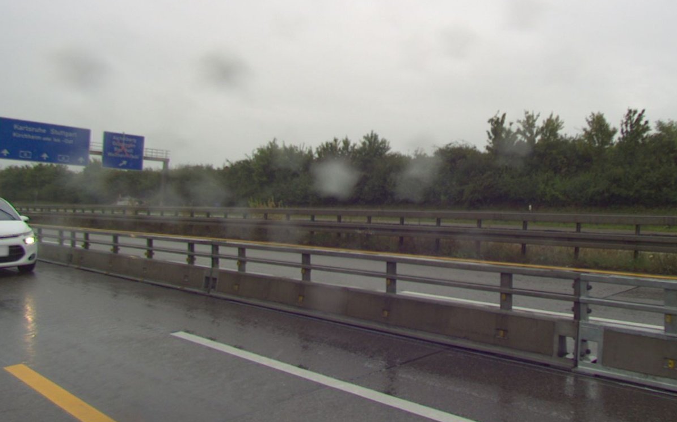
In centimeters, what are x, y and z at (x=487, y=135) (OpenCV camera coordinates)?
(1182, -579, 4370)

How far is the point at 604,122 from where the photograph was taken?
37331 millimetres

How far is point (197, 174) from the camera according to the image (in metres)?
75.6

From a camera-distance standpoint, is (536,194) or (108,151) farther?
(108,151)

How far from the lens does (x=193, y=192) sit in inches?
2861

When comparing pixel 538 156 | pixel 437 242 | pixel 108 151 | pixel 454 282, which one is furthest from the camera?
pixel 108 151

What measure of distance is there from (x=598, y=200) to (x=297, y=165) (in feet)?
111

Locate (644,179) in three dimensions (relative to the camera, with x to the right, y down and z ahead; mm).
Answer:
(19723, -1932, 34774)

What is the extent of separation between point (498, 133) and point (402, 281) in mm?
36460

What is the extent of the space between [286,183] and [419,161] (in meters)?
16.8

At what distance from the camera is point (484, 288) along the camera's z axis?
9522 millimetres

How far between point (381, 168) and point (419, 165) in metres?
3.38

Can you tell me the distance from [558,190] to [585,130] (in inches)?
174

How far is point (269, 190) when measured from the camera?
6378 cm

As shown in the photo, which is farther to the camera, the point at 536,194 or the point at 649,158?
the point at 536,194

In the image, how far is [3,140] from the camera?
205 ft

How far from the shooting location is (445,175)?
4651 centimetres

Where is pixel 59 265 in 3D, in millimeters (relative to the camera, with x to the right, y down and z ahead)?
(-6502, 1244, 14005)

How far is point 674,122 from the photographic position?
35059mm

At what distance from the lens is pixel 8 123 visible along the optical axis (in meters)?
62.7

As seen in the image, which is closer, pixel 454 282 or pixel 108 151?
pixel 454 282

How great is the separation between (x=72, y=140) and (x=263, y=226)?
2154 inches

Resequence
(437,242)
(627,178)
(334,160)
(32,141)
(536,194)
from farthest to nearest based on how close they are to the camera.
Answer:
1. (32,141)
2. (334,160)
3. (536,194)
4. (627,178)
5. (437,242)
